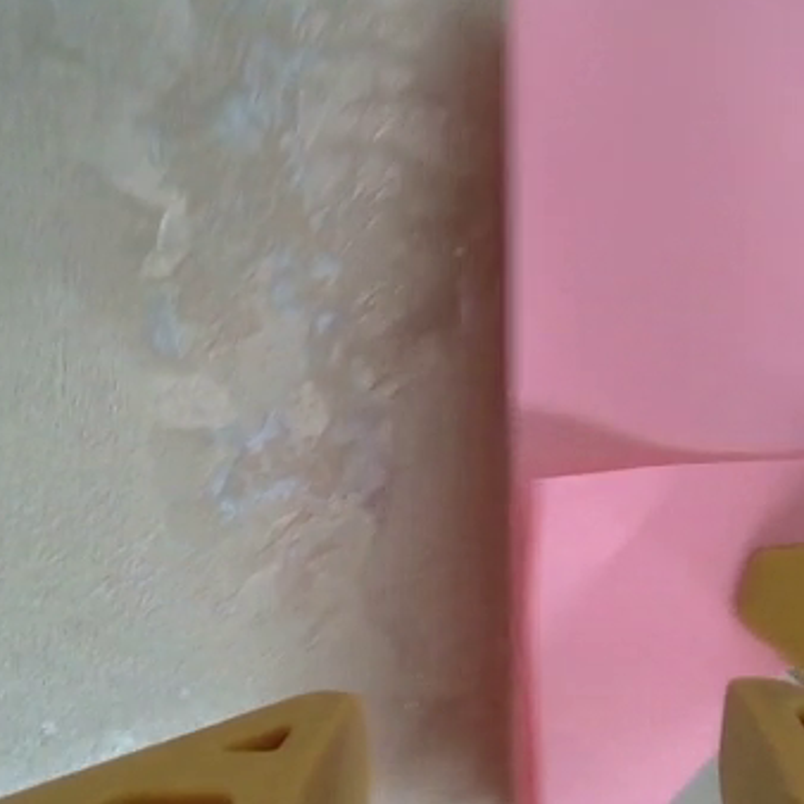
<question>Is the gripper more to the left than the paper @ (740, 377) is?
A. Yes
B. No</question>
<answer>A. Yes</answer>
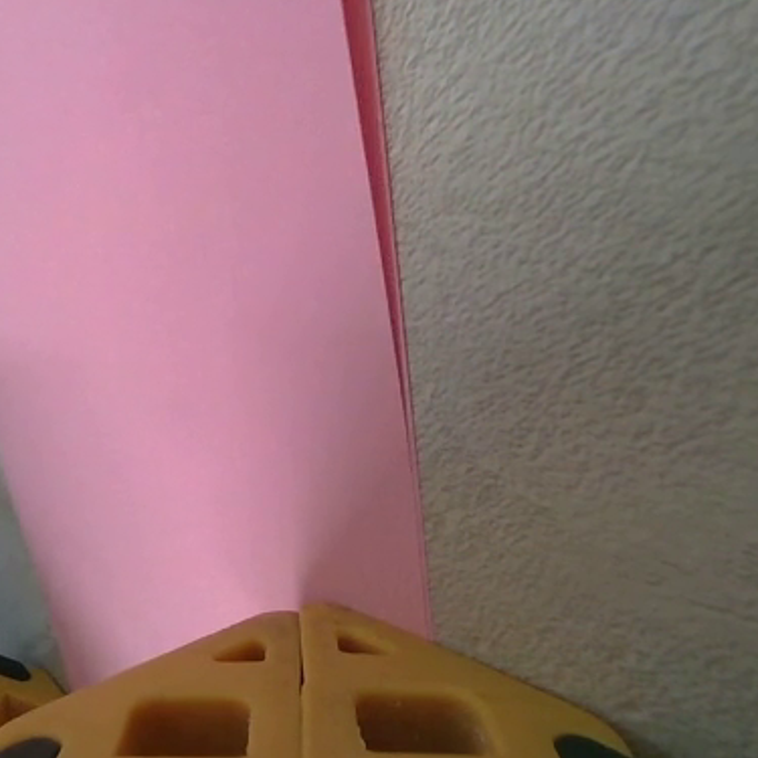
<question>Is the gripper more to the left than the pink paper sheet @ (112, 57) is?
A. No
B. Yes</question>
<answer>A. No</answer>
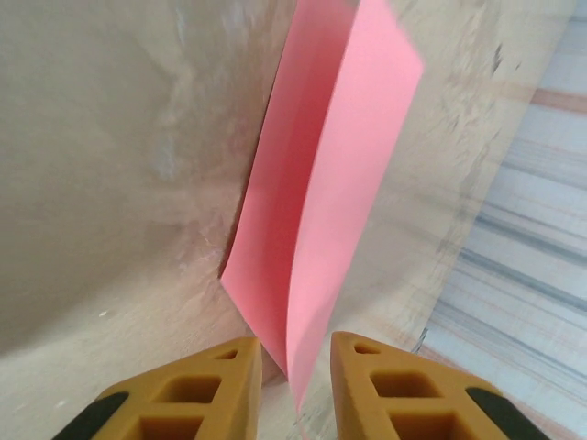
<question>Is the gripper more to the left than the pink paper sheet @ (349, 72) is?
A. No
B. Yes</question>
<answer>B. Yes</answer>
